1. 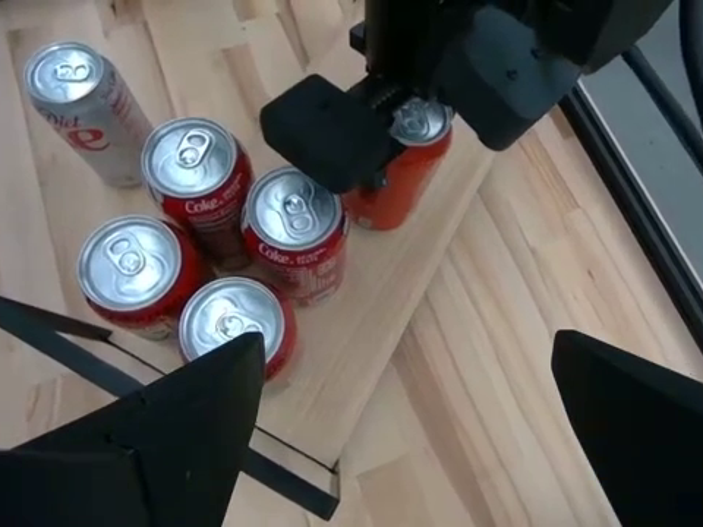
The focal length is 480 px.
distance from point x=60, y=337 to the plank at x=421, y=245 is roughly 0.269 metres
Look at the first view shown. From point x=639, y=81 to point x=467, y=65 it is 1.717 metres.
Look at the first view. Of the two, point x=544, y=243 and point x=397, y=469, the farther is point x=544, y=243.
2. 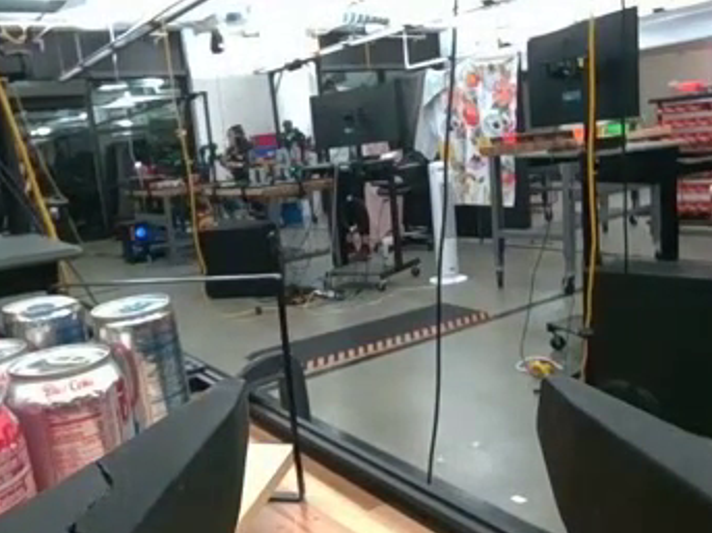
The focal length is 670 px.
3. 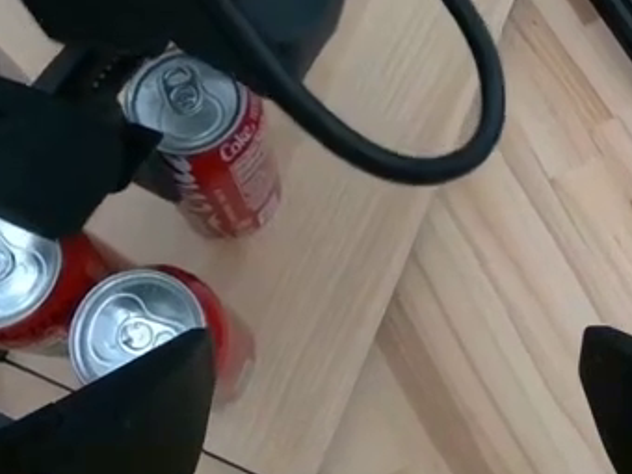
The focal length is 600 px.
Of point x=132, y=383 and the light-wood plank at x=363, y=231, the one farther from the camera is the light-wood plank at x=363, y=231.
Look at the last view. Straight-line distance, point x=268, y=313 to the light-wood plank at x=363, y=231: 0.078 metres.
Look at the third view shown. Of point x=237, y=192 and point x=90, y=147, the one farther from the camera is point x=237, y=192.
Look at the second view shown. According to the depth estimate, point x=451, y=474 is 2.251 metres from the camera.
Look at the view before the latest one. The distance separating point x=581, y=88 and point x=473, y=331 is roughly 1.545 metres.
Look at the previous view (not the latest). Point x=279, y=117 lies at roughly 5.538 metres from the camera.
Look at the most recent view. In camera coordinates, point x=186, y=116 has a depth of 0.268 metres.
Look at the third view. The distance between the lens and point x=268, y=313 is 0.371 metres.
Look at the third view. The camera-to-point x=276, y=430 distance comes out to 0.352 metres.
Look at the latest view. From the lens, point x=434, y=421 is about 0.390 metres away.
